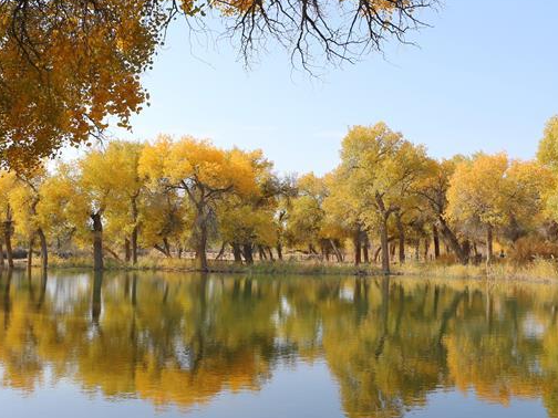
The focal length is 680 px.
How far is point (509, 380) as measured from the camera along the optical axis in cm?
1194

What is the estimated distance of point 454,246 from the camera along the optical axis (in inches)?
2316

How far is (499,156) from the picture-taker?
53.5 meters

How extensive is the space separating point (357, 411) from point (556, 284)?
3420 centimetres

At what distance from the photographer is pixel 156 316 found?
2184 cm

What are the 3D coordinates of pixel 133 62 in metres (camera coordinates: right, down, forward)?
(-2.28, -2.30, 10.73)

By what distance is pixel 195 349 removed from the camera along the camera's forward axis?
1475 centimetres

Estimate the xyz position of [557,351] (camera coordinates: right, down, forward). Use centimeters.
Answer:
(614, 314, 1499)

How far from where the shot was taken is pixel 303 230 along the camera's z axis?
7116 cm

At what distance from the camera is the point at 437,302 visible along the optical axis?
1133 inches

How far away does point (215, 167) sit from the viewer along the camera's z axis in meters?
55.8

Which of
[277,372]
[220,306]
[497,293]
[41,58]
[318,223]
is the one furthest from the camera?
[318,223]

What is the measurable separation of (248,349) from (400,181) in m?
41.7

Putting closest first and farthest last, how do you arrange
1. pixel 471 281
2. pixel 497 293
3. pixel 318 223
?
pixel 497 293 → pixel 471 281 → pixel 318 223

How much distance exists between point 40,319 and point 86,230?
139ft

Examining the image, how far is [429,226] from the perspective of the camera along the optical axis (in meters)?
62.9

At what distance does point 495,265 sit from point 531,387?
39.6 metres

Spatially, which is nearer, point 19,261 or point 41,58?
point 41,58

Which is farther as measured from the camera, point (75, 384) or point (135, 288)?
point (135, 288)

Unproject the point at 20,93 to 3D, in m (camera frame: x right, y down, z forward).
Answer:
(-3.80, -1.70, 10.09)

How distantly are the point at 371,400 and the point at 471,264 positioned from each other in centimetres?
4473

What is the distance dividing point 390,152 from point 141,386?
1843 inches
